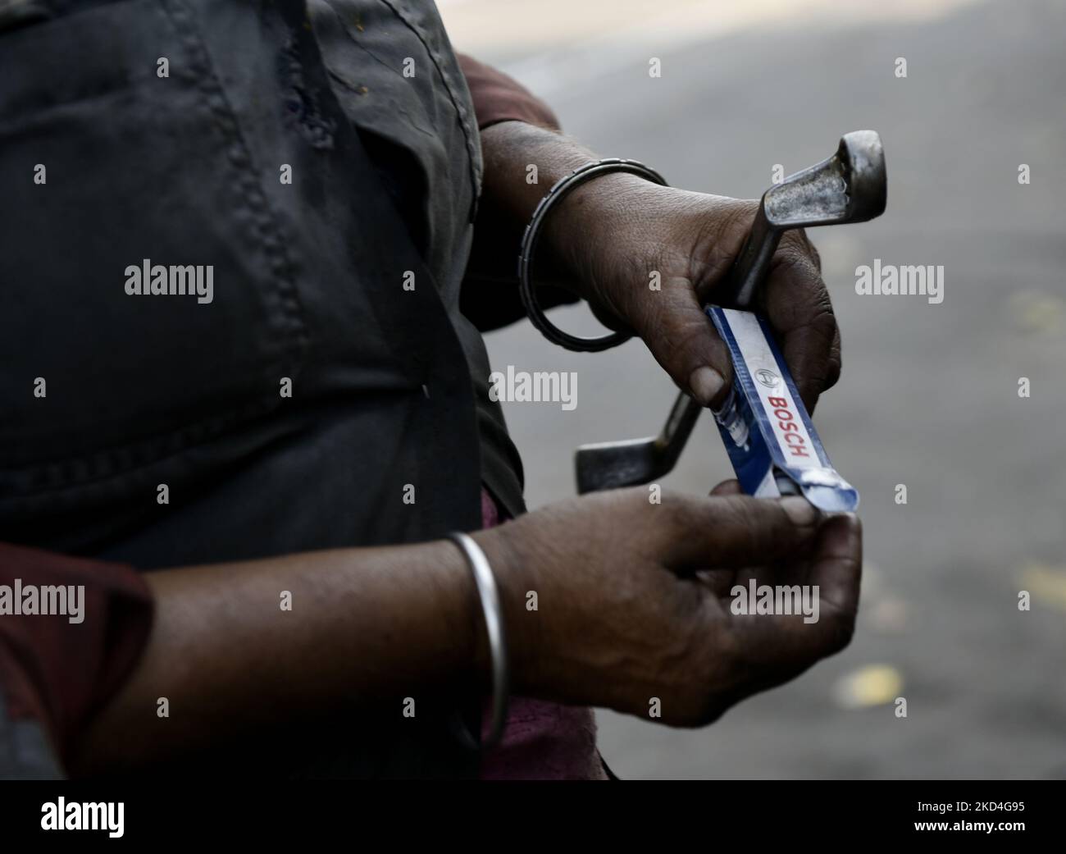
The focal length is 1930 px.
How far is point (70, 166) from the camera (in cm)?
59.3
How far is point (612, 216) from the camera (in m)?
0.77
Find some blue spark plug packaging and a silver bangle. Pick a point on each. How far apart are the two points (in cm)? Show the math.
Blue spark plug packaging: at (773, 422), depth ≈ 66.9 cm
Silver bangle: at (493, 640), depth ≈ 60.4 cm
Offset in the image plane ≈ 11.8 cm
Depth offset = 66.9 − 60.4 = 6.5 cm
Total distance = √(offset in the image plane² + depth offset²) = √(11.8² + 6.5²) = 13.5 cm
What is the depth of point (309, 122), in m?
0.64
